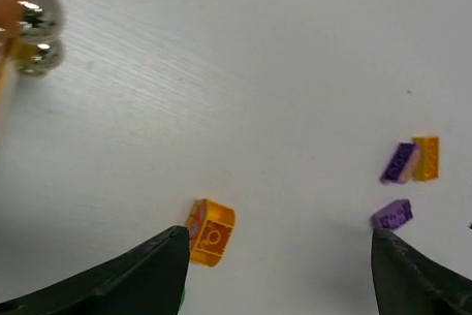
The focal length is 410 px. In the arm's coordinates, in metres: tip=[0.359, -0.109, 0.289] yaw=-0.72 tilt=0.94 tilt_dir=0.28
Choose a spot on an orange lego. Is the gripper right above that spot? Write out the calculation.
Orange lego: pixel (212, 220)
Spot straight below the gripper: (110, 176)
Error right in the picture: about 0.080 m
Error up in the picture: about -0.044 m
Picture right, in the arm's axes = (cos(yaw), sin(yaw)) = (cos(-0.72), sin(-0.72)) = (0.752, -0.659)
Picture up, in the arm's axes = (-sin(yaw), cos(yaw)) = (0.659, 0.752)
Move = error right * picture right + error up * picture up = 0.080 * (0.752, -0.659) + (-0.044) * (0.659, 0.752) = (0.031, -0.086) m
Target = tip + move = (0.359, -0.109) + (0.031, -0.086) = (0.390, -0.195) m
Length of the move = sqrt(0.031^2 + (-0.086)^2) = 0.091 m
Lined up (within 0.02 m)? 0.091 >= 0.02, so no
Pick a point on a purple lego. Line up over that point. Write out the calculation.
Purple lego: pixel (388, 218)
Spot straight below the gripper: (110, 176)
Error right in the picture: about 0.351 m
Error up in the picture: about -0.078 m
Picture right, in the arm's axes = (cos(yaw), sin(yaw)) = (cos(-0.72), sin(-0.72)) = (0.752, -0.659)
Picture up, in the arm's axes = (-sin(yaw), cos(yaw)) = (0.659, 0.752)
Move = error right * picture right + error up * picture up = 0.351 * (0.752, -0.659) + (-0.078) * (0.659, 0.752) = (0.213, -0.290) m
Target = tip + move = (0.359, -0.109) + (0.213, -0.290) = (0.572, -0.399) m
Length of the move = sqrt(0.213^2 + (-0.290)^2) = 0.360 m
Already lined up (within 0.02 m)? 0.360 >= 0.02, so no
